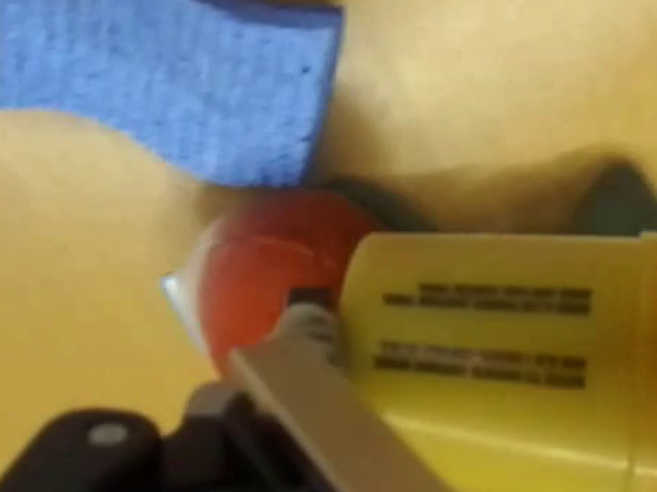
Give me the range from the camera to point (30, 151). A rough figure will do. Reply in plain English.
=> Maybe 37 centimetres.
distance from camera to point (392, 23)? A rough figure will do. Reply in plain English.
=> That's 33 centimetres.
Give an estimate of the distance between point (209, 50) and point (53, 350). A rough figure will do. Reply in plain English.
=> 16 centimetres
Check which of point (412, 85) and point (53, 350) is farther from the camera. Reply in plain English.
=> It's point (53, 350).
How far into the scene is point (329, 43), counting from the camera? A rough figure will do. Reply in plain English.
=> 31 centimetres from the camera.
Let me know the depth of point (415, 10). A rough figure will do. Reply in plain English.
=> 33 centimetres, roughly.
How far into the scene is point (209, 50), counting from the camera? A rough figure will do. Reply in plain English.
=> Somewhere near 31 centimetres.
